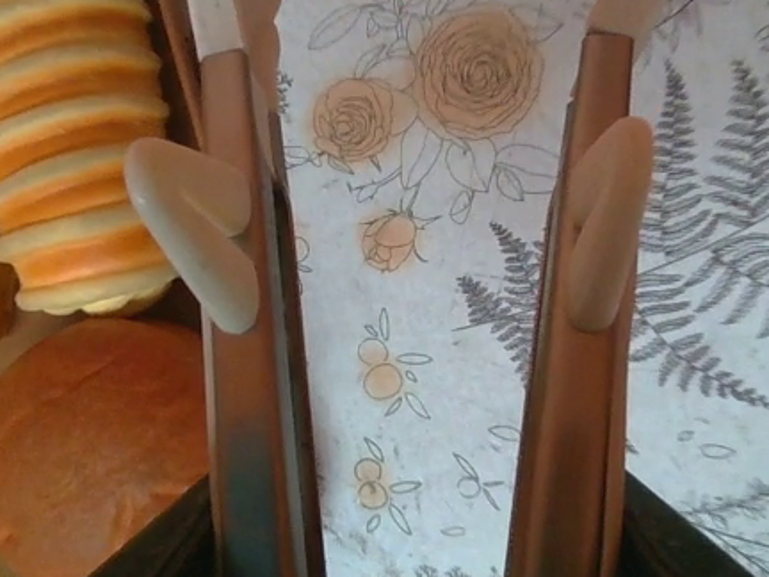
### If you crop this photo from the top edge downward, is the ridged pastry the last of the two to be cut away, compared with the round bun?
no

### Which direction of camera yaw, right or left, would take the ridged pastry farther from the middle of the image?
right

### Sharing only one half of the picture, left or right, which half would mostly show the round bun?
left

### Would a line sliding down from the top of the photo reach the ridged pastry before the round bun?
yes

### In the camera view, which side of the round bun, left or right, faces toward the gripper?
right

